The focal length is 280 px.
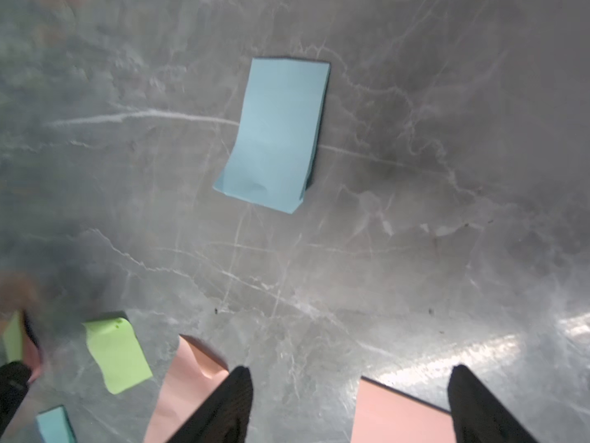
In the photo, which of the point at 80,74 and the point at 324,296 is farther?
the point at 80,74

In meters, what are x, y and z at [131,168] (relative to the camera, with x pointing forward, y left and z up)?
(0.248, 0.127, 0.040)

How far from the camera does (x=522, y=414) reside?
4.51 inches

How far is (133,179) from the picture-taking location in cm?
24.9

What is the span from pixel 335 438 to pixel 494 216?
15.9cm

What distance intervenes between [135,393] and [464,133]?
34.2cm

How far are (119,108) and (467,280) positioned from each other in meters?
0.28

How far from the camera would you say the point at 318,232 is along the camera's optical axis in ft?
0.53

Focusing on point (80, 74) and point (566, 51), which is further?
point (80, 74)

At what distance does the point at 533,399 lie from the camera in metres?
0.11

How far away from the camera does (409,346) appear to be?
0.461 feet

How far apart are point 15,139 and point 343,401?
410 millimetres

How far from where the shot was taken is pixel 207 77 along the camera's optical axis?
0.634 feet

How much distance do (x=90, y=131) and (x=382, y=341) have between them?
0.940 feet

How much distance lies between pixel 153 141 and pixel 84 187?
0.11 meters

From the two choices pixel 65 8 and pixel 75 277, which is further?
pixel 75 277

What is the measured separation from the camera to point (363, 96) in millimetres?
139

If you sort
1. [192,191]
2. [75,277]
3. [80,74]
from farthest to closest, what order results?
[75,277], [80,74], [192,191]

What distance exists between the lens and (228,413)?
3.21 inches

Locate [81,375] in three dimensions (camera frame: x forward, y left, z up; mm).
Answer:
(342, 224, -154)

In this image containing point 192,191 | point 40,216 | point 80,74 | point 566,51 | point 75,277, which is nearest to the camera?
point 566,51

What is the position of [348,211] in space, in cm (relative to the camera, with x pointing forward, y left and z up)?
(15.0, -3.1, 0.5)

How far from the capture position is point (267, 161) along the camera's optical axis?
0.532 feet
